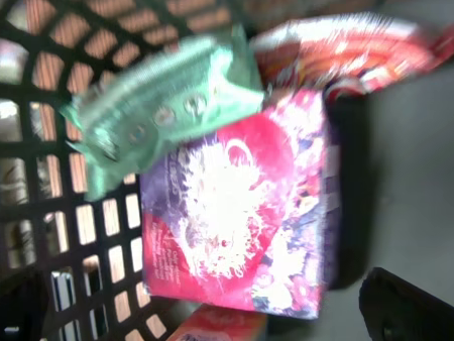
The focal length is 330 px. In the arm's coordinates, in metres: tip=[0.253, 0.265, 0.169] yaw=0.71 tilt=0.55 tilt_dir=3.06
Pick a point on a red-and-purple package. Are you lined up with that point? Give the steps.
Red-and-purple package: at (235, 191)
Spot straight below the gripper: (269, 218)
Error right in the picture ~ -0.020 m
Error up in the picture ~ 0.013 m
Picture right, in the arm's axes = (cos(yaw), sin(yaw)) = (cos(0.71), sin(0.71)) = (0.758, 0.652)
Picture up, in the arm's axes = (-sin(yaw), cos(yaw)) = (-0.652, 0.758)
Move = error right * picture right + error up * picture up = -0.020 * (0.758, 0.652) + 0.013 * (-0.652, 0.758) = (-0.024, -0.003) m
New position = tip + move = (0.253, 0.265) + (-0.024, -0.003) = (0.229, 0.262) m
Length of the move = sqrt((-0.024)**2 + (-0.003)**2) = 0.024 m
Lined up (within 0.02 m)? 0.024 >= 0.02, so no
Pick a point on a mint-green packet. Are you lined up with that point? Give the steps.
Mint-green packet: at (191, 90)
Spot straight below the gripper: (269, 218)
Error right in the picture ~ -0.042 m
Error up in the picture ~ 0.071 m
Picture right, in the arm's axes = (cos(yaw), sin(yaw)) = (cos(0.71), sin(0.71)) = (0.758, 0.652)
Picture up, in the arm's axes = (-sin(yaw), cos(yaw)) = (-0.652, 0.758)
Move = error right * picture right + error up * picture up = -0.042 * (0.758, 0.652) + 0.071 * (-0.652, 0.758) = (-0.078, 0.026) m
New position = tip + move = (0.253, 0.265) + (-0.078, 0.026) = (0.175, 0.291) m
Length of the move = sqrt((-0.078)**2 + 0.026**2) = 0.082 m
Lined up (within 0.02 m)? 0.082 >= 0.02, so no
